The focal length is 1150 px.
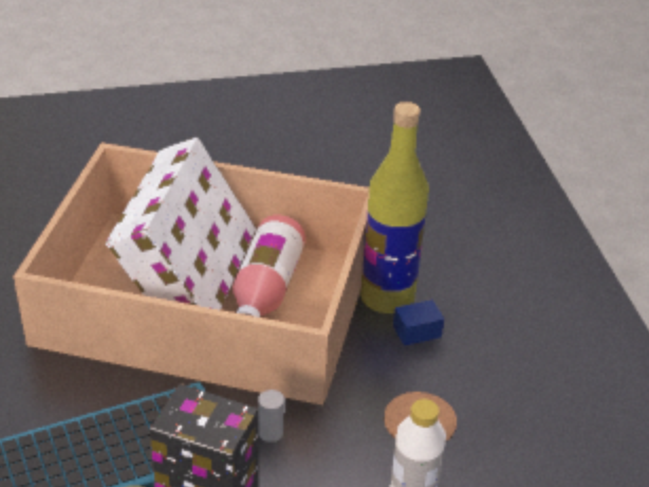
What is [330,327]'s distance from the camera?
1369 millimetres

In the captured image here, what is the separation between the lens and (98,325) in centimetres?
143.5

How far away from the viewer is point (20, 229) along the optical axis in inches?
65.96

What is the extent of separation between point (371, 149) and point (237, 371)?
0.566 meters

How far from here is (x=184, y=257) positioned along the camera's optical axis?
4.813 ft

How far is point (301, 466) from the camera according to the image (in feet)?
4.441

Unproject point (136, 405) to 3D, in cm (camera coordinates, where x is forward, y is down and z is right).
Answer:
(139.6, 19.8, -23.1)

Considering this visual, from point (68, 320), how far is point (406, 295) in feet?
1.478

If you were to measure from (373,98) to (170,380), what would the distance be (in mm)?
730

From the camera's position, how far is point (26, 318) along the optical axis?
4.786 ft

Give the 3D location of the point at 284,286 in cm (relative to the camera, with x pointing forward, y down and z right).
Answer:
(153.1, 5.8, -5.4)

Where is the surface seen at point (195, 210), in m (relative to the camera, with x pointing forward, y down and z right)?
(1.516, -0.043, -0.170)

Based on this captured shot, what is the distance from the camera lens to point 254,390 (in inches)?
56.87

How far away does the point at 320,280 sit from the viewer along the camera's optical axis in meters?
1.610

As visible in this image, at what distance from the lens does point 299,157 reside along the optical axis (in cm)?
184.1

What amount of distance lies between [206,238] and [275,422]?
290 millimetres
